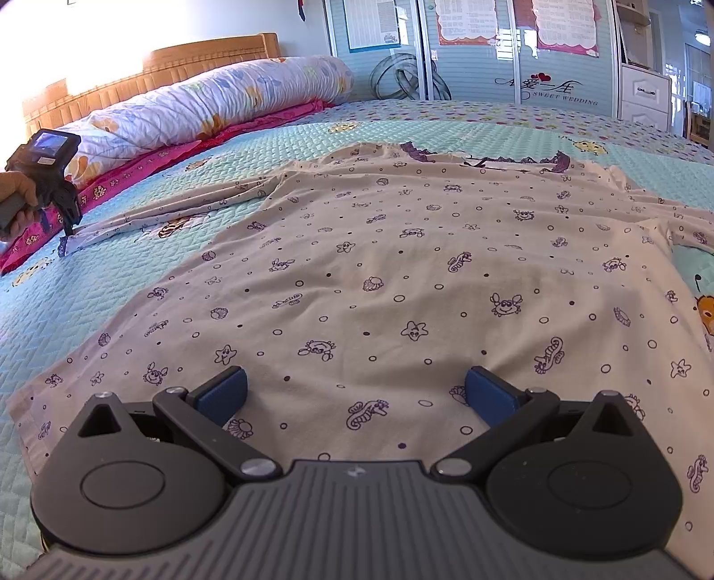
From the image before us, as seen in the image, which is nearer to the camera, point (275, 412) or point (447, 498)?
point (447, 498)

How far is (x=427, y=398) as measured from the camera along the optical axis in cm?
13.0

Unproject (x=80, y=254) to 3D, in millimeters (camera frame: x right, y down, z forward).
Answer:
(-404, -57, 351)

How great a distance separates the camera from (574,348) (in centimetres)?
13.8

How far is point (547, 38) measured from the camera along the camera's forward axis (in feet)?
4.31

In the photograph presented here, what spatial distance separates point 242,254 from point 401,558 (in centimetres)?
25.4

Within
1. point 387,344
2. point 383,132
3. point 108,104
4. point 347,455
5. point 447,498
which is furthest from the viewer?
point 108,104

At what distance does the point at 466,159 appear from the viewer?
428 millimetres

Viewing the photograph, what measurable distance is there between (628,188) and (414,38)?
216.8 centimetres

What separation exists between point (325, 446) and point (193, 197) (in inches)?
14.69

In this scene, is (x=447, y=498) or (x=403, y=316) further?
(x=403, y=316)

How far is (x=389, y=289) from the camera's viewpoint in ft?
0.64

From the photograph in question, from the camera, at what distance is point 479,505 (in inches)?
1.78

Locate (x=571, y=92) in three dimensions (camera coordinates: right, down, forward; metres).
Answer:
(1.297, -1.230, 1.440)

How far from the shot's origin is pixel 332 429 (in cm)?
12.3

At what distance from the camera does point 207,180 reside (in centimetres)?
53.8

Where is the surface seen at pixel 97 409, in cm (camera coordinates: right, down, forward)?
(-6.9, 3.1, 6.3)

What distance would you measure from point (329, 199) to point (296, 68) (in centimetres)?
106.8

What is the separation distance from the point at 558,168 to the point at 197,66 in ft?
5.05

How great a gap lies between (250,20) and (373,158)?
1.78 meters

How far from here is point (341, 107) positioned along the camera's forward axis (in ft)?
4.08

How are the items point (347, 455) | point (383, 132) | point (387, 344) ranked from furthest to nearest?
point (383, 132)
point (387, 344)
point (347, 455)

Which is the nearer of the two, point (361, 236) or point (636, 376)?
point (636, 376)
